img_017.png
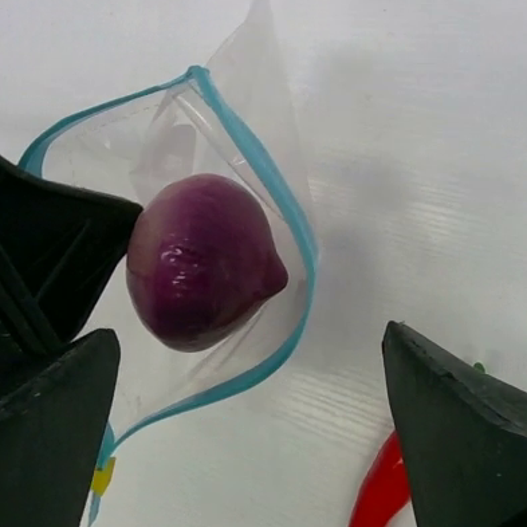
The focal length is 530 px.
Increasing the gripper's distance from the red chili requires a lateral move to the left.
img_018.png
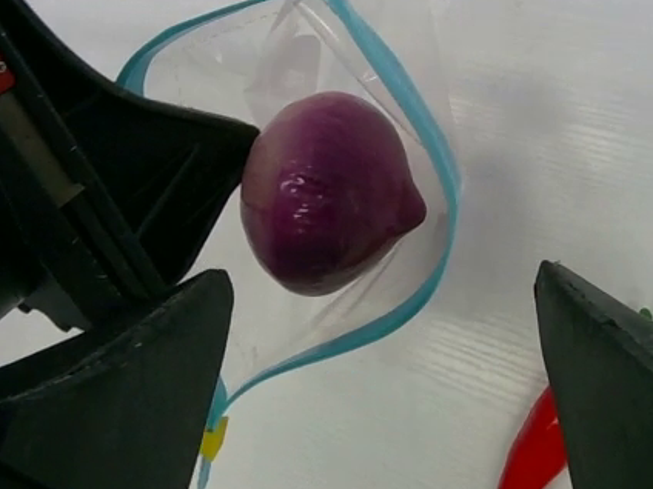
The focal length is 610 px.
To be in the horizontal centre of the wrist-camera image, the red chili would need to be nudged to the left.
